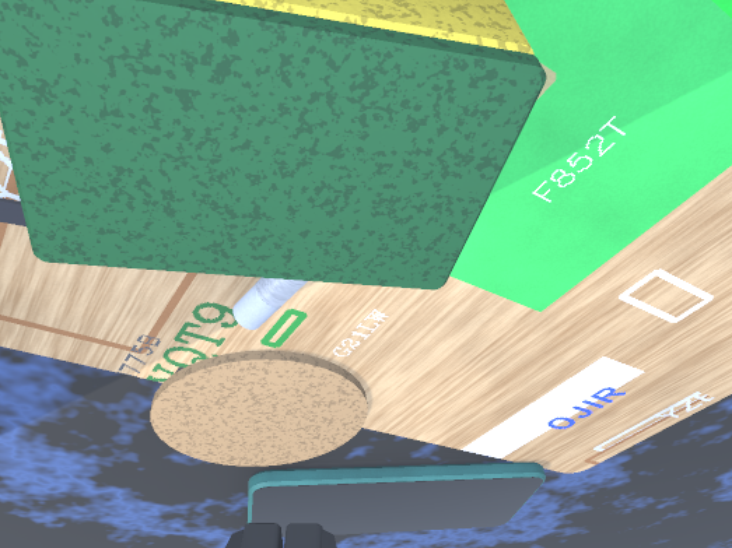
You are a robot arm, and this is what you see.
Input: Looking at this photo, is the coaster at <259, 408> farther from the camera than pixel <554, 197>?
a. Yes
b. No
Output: a.
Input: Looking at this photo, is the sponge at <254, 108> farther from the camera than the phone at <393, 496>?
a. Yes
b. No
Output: b.
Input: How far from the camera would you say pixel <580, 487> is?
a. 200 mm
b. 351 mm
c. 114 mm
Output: b.
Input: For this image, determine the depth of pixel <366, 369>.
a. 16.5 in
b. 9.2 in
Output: b.
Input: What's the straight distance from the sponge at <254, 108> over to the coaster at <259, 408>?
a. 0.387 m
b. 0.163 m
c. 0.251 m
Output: b.
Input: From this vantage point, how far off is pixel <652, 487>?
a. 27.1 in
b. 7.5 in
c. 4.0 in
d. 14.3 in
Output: d.
